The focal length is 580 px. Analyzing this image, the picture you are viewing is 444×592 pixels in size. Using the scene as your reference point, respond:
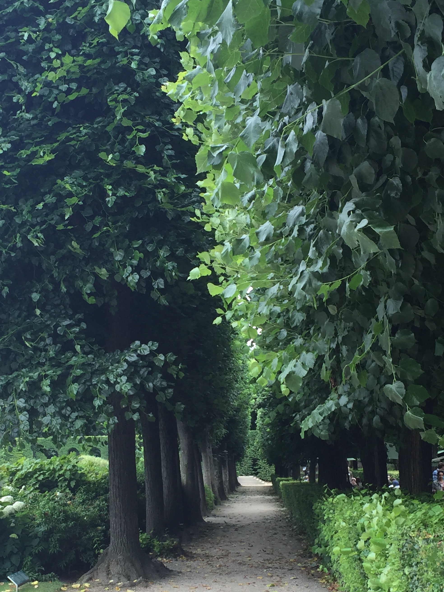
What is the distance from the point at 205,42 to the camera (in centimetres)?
309

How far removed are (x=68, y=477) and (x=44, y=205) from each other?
6.76 metres

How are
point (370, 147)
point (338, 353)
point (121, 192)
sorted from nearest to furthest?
point (370, 147) < point (338, 353) < point (121, 192)

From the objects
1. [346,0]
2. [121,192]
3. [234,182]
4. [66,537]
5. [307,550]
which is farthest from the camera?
[307,550]

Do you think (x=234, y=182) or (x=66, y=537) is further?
(x=66, y=537)

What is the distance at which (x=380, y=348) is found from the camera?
4.65 metres

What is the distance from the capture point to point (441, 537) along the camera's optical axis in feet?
12.6

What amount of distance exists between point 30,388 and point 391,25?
24.2 feet

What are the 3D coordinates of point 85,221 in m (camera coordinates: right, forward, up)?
(-2.21, 9.36, 1.21)

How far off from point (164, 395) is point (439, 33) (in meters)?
7.17

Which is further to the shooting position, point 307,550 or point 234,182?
point 307,550

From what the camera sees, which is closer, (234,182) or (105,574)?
(234,182)

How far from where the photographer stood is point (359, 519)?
684cm

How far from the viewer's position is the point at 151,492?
42.2ft

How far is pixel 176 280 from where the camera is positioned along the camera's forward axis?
950 centimetres

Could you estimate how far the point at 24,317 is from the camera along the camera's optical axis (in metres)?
8.73

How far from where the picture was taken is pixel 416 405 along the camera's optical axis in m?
3.49

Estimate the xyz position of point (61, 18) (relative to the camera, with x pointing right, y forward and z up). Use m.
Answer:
(-2.43, 8.73, 4.20)

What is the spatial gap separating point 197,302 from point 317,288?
708cm

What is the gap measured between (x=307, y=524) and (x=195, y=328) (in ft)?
23.8

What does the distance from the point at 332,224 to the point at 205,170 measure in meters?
1.16

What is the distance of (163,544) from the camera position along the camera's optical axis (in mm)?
12188

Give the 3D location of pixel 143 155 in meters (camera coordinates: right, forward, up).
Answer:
(-1.26, 9.27, 2.26)
